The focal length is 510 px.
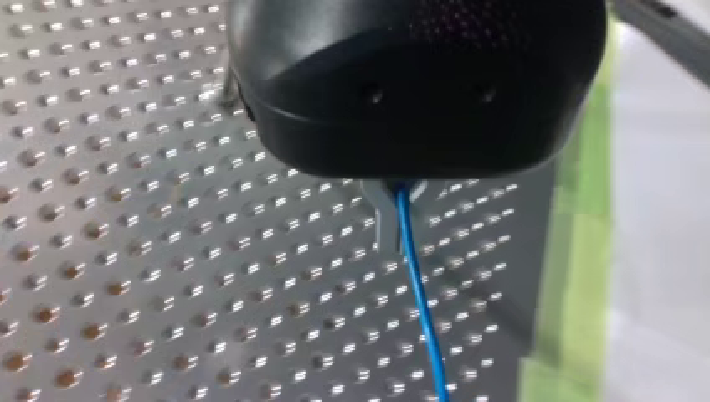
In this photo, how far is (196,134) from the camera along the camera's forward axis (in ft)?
0.879

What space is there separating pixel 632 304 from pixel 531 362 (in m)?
0.101

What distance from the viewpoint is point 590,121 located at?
1.313ft

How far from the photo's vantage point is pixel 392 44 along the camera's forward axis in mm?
73

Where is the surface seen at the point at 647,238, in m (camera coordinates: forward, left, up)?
(0.376, -0.210, -0.016)

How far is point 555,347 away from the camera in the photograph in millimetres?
305

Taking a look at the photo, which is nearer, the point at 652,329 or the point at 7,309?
the point at 7,309

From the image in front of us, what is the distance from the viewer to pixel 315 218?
27.7 cm

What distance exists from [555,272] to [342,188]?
0.149 metres

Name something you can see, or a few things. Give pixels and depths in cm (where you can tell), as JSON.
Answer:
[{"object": "blue cable", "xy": [417, 283]}, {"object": "shiny metal table", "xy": [151, 252], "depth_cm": 23.7}]

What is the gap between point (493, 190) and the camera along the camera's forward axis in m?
0.334

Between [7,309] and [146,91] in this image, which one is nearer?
[7,309]

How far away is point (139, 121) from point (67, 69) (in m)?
0.043

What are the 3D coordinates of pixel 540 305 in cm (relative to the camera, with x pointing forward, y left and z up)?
(31.3, -11.0, -5.4)

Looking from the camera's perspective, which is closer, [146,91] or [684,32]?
[146,91]

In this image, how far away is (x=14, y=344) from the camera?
0.203 m

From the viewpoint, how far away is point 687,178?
42.4 centimetres

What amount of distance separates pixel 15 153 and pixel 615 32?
1.533 ft
